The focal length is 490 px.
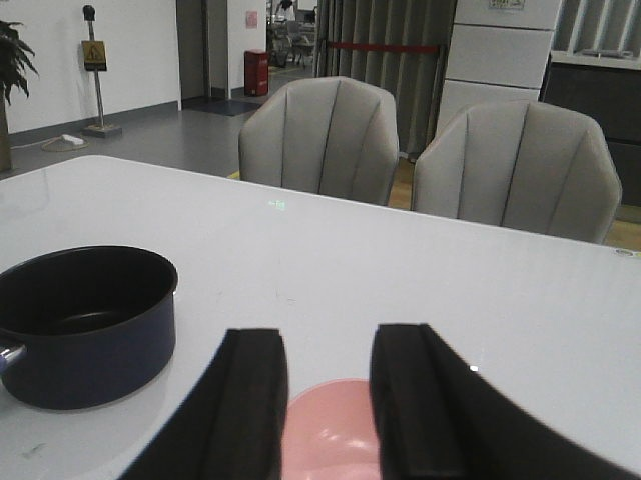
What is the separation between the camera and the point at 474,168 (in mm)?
1305

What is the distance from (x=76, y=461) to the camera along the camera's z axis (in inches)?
15.52

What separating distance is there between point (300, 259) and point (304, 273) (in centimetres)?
4.2

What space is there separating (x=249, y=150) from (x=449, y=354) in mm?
1380

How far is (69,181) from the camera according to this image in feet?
3.204

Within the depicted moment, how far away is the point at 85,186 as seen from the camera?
0.960 m

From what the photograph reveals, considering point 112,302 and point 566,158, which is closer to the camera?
point 112,302

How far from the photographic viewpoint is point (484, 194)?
1316 mm

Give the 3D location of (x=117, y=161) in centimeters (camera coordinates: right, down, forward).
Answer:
(-44.8, -15.1, 111.1)

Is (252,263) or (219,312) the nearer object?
(219,312)

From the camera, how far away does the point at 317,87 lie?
1464 mm

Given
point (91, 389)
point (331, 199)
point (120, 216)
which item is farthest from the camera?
point (331, 199)

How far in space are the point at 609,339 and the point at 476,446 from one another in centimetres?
62.4

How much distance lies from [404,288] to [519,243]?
10.93 inches

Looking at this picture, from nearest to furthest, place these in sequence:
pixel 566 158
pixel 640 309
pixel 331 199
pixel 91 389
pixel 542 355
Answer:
pixel 91 389 → pixel 542 355 → pixel 640 309 → pixel 331 199 → pixel 566 158

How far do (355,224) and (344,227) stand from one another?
0.087 feet

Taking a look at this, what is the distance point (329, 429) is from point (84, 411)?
219mm

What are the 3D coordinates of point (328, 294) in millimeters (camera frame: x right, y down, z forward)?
(14, 87, 651)

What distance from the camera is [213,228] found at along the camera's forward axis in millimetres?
823

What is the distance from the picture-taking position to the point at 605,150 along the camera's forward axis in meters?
1.169

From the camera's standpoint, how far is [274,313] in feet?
1.977

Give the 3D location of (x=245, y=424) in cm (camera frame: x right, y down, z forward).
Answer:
(-1.1, 3.0, 7.7)

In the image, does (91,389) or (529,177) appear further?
(529,177)
